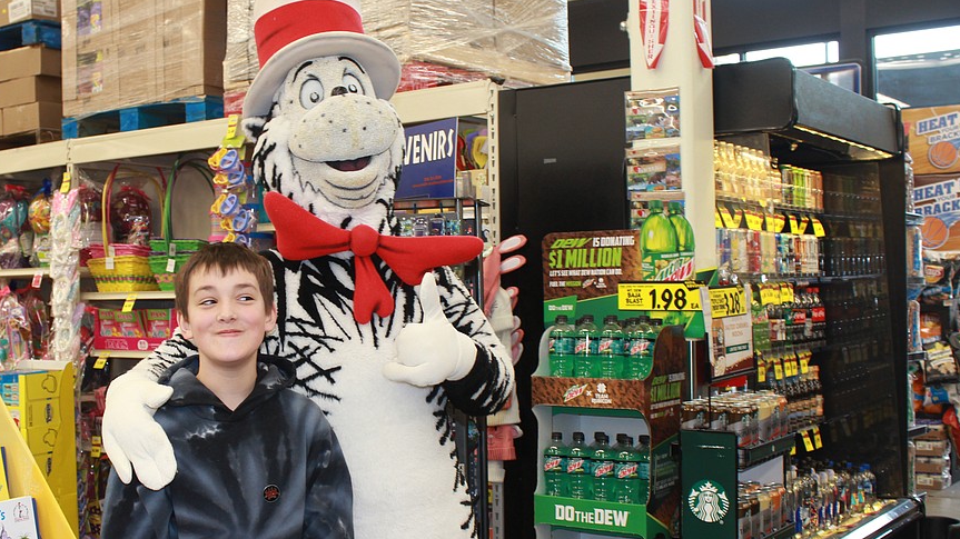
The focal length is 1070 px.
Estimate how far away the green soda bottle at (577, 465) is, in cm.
317.0
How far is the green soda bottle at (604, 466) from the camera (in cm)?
311.7
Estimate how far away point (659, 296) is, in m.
3.219
